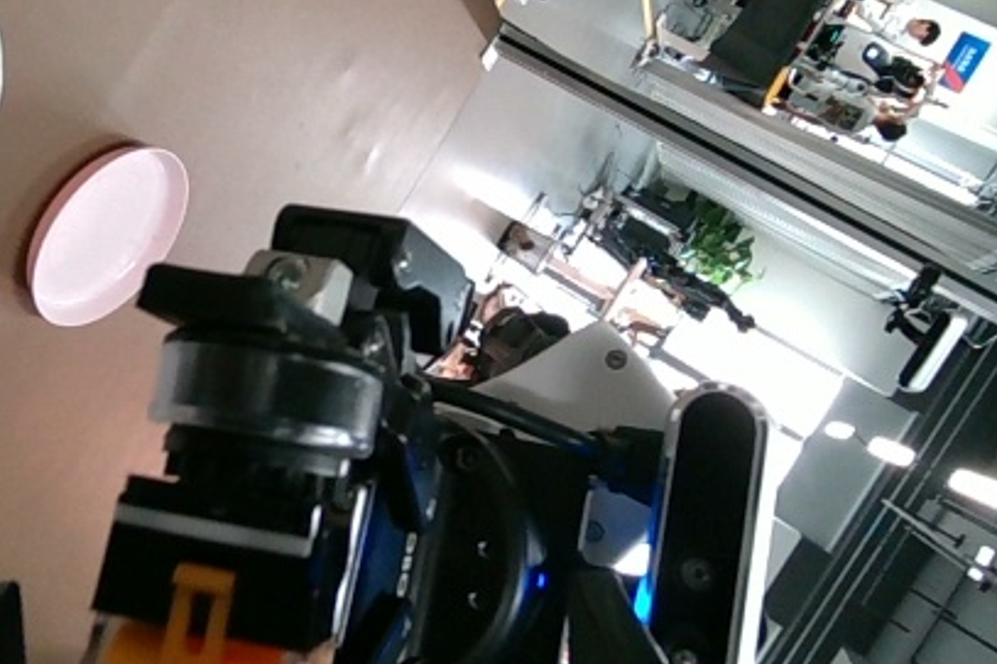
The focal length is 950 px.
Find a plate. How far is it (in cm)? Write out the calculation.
Location: (116, 216)
Endpoints: (41, 312), (168, 153)
Span in pixels = √((168 − 41)² + (312 − 153)²) = 203 px
Actual span ≈ 18.4 cm
Distance = focal length × actual span / span in pixels = 950 × 18.4 / 203 = 86.1 cm
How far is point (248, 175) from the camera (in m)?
1.071
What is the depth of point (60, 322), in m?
0.874
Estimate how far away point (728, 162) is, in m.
1.366
